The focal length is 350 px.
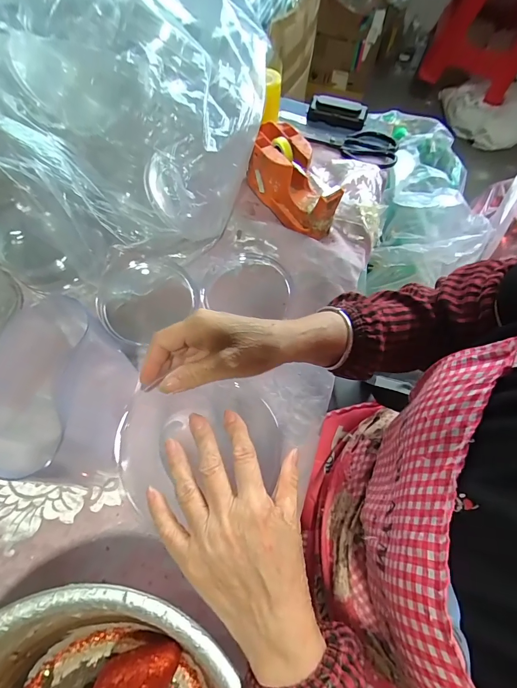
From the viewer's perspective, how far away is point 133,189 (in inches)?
20.48

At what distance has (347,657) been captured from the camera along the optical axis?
0.700ft

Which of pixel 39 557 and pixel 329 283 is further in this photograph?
pixel 329 283

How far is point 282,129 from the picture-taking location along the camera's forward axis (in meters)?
0.53

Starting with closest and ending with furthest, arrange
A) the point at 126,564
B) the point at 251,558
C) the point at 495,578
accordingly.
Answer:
1. the point at 495,578
2. the point at 251,558
3. the point at 126,564

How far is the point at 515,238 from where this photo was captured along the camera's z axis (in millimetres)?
1085

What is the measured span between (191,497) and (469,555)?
0.17 meters

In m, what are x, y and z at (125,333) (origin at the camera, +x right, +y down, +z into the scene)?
(-0.174, -0.014, 0.462)

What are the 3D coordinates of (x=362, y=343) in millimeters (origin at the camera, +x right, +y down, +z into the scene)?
(91, 0, 310)

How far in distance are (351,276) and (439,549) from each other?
0.38m

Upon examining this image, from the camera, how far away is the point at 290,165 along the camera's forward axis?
1.630ft

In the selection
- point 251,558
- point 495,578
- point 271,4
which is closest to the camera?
point 495,578

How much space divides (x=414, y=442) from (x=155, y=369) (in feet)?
0.68

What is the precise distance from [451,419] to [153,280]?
0.42m

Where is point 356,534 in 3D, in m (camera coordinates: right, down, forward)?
(0.102, 0.198, 0.367)

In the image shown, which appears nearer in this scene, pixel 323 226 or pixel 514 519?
pixel 514 519

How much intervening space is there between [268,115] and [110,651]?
2.388 ft

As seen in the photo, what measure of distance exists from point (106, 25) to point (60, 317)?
436 millimetres

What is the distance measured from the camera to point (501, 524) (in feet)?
0.60

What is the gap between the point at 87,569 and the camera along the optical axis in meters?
0.36

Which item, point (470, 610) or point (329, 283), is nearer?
point (470, 610)

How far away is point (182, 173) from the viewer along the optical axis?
44.0cm

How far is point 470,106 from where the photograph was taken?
1758 mm
